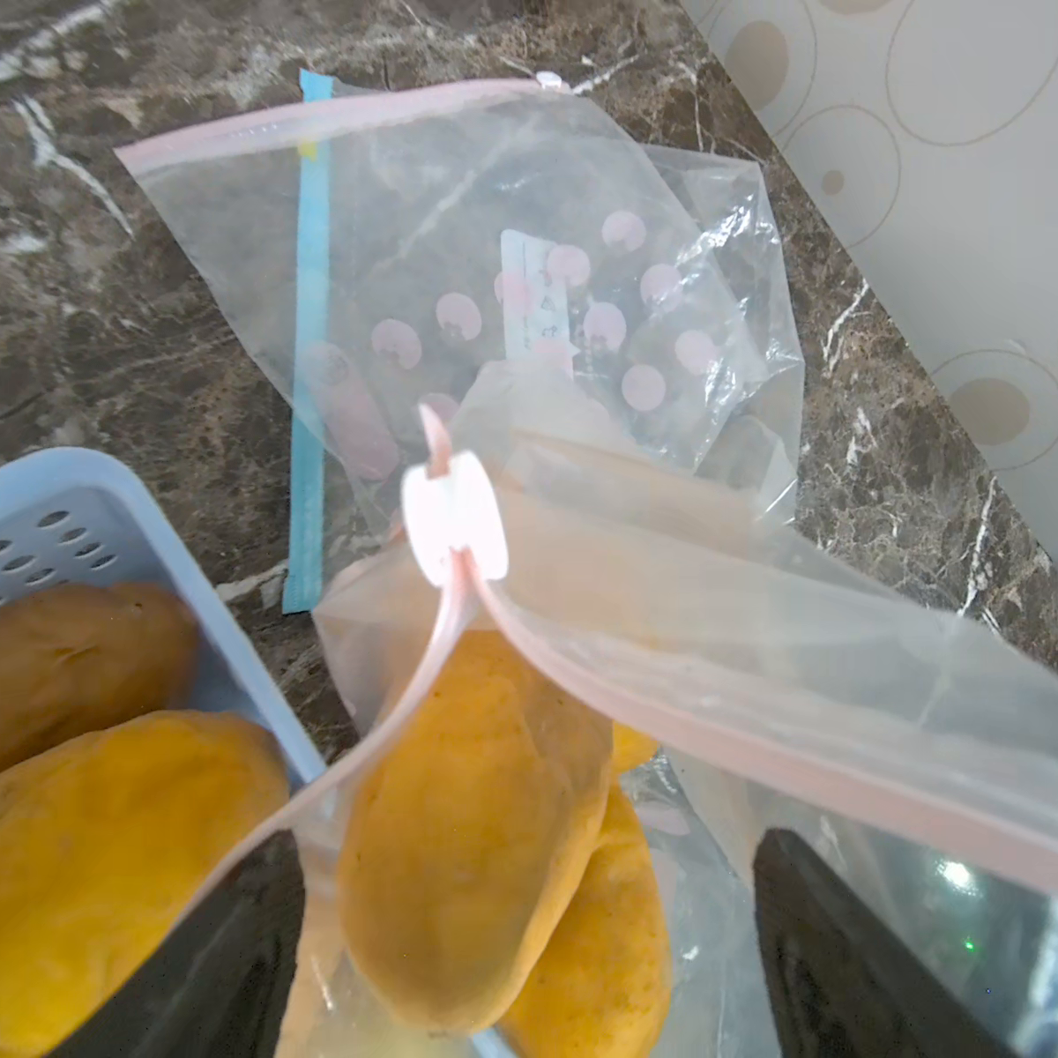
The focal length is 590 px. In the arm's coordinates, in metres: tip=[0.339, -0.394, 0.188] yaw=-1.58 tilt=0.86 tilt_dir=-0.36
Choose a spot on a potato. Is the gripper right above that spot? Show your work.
Potato: at (81, 655)
Going straight down, the gripper lands at: (378, 787)
Offset right in the picture ≈ -0.094 m
Offset up in the picture ≈ 0.039 m
Picture right, in the arm's axes = (cos(yaw), sin(yaw)) = (cos(-1.58), sin(-1.58)) = (-0.009, -1.000)
Picture up, in the arm's axes = (-sin(yaw), cos(yaw)) = (1.000, -0.009)
Move = offset right · picture right + offset up · picture up = -0.094 · (-0.009, -1.000) + 0.039 · (1.000, -0.009) = (0.040, 0.094) m
Goal = tip + move = (0.339, -0.394) + (0.040, 0.094) = (0.379, -0.300) m
Distance to move = √(0.040² + 0.094²) = 0.102 m
Lined up (within 0.02 m)? 0.102 ≥ 0.02, so no
